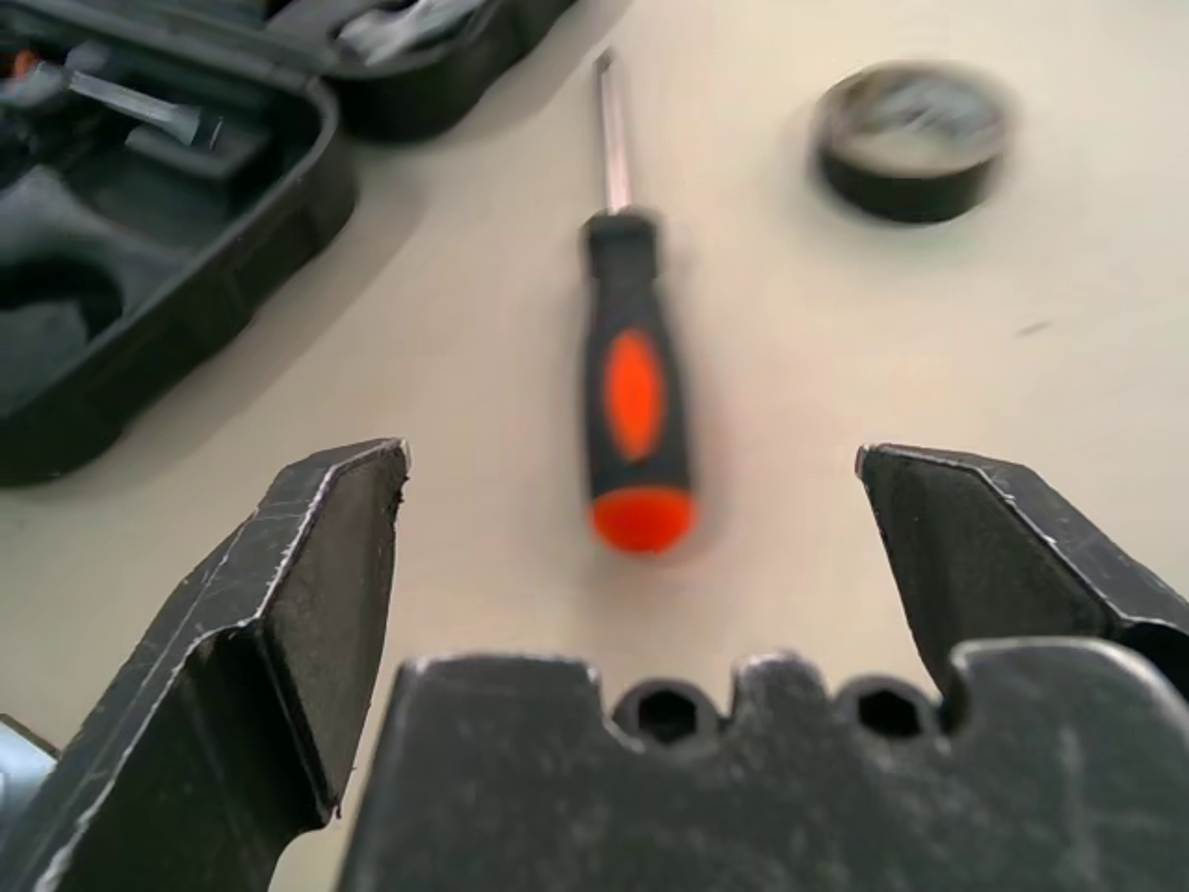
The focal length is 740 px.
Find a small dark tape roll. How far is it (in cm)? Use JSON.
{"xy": [911, 131], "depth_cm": 21.6}
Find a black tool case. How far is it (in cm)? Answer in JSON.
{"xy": [145, 242], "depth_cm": 20.4}
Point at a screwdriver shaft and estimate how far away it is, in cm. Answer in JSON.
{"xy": [608, 88], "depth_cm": 24.9}
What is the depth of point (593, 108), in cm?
24.5
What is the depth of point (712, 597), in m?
0.159
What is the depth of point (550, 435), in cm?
18.4
